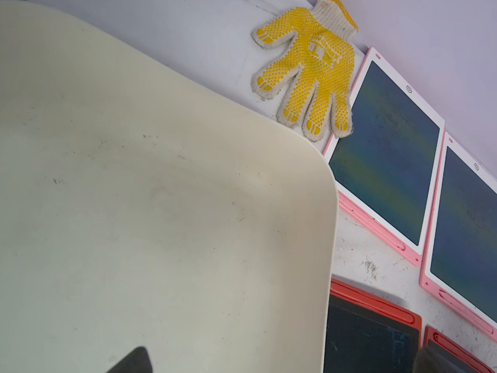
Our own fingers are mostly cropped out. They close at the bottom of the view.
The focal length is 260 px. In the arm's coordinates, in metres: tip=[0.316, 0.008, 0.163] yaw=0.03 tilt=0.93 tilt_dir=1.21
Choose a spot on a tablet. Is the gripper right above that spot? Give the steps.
Tablet: pixel (461, 276)
Spot straight below the gripper: (208, 338)
Offset right in the picture ≈ 0.362 m
Offset up in the picture ≈ 0.068 m
Picture right, in the arm's axes = (cos(yaw), sin(yaw)) = (cos(0.03), sin(0.03)) = (1.000, 0.030)
Picture up, in the arm's axes = (-sin(yaw), cos(yaw)) = (-0.030, 1.000)
Move = offset right × picture right + offset up × picture up = 0.362 × (1.000, 0.030) + 0.068 × (-0.030, 1.000) = (0.360, 0.079) m
Target = tip + move = (0.316, 0.008) + (0.360, 0.079) = (0.676, 0.087) m
Distance to move = √(0.360² + 0.079²) = 0.369 m
Lined up (within 0.02 m)? 0.369 ≥ 0.02, so no
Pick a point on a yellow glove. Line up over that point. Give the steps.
Yellow glove: pixel (317, 61)
Spot straight below the gripper: (208, 338)
Offset right in the picture ≈ 0.110 m
Offset up in the picture ≈ 0.324 m
Picture right, in the arm's axes = (cos(yaw), sin(yaw)) = (cos(0.03), sin(0.03)) = (1.000, 0.030)
Picture up, in the arm's axes = (-sin(yaw), cos(yaw)) = (-0.030, 1.000)
Move = offset right × picture right + offset up × picture up = 0.110 × (1.000, 0.030) + 0.324 × (-0.030, 1.000) = (0.100, 0.327) m
Target = tip + move = (0.316, 0.008) + (0.100, 0.327) = (0.416, 0.335) m
Distance to move = √(0.100² + 0.327²) = 0.342 m
Lined up before moving (within 0.02 m)? 0.342 ≥ 0.02, so no
